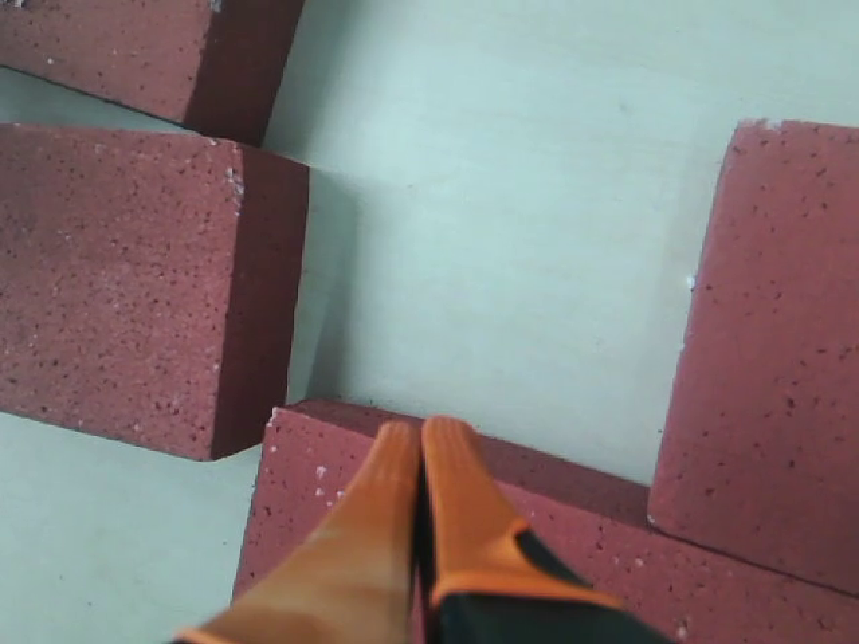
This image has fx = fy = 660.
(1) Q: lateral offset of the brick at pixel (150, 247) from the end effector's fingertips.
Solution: To line the gripper up with the brick at pixel (150, 247), it needs to move 4.0 in left.
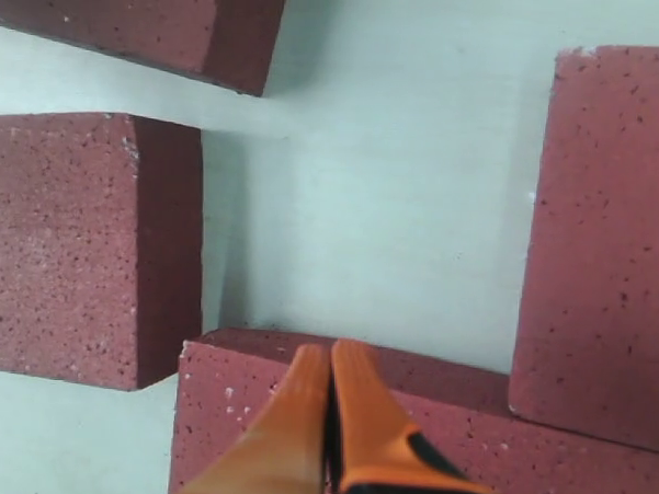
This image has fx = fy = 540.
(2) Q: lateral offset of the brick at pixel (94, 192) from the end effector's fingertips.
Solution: To line the gripper up with the brick at pixel (94, 192), it needs to move 3.9 in left.
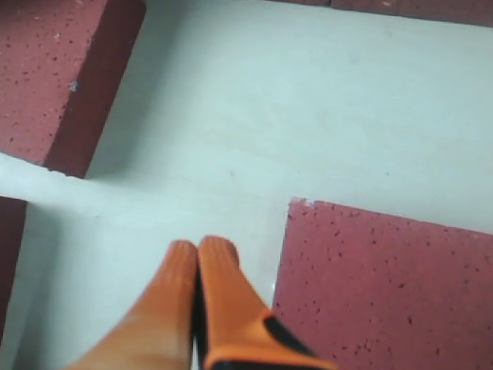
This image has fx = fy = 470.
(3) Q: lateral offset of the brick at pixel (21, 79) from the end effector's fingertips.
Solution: To line the gripper up with the brick at pixel (21, 79), it needs to move 3.8 in left.
